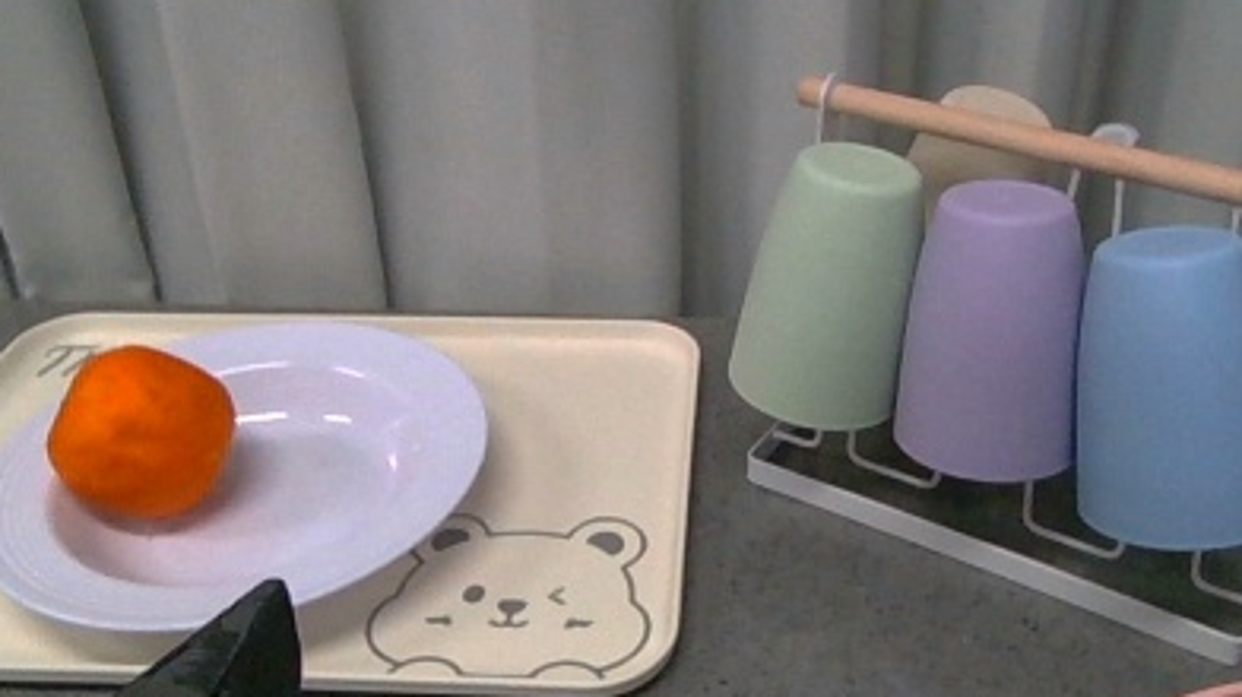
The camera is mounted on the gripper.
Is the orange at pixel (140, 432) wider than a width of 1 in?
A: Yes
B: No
A
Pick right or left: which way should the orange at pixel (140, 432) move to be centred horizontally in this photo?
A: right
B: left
A
